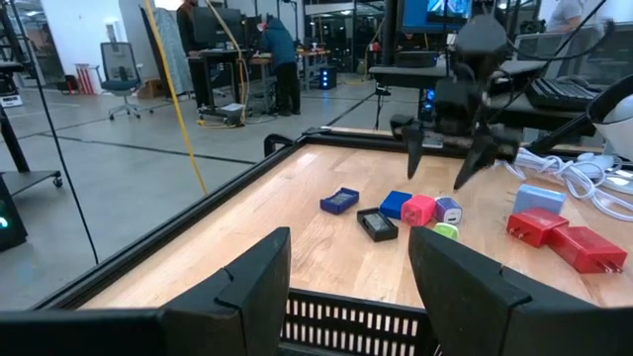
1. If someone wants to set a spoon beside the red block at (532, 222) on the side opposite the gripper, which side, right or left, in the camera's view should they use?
right
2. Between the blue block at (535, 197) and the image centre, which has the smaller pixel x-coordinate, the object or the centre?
the centre
